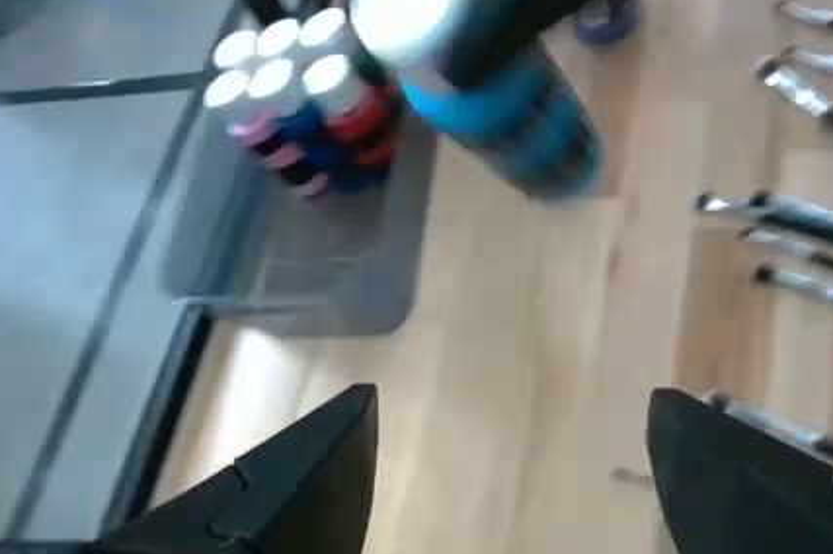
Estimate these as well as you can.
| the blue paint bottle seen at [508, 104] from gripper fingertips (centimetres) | 7.7 |
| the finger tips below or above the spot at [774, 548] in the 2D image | above |
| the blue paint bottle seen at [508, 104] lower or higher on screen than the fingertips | higher |
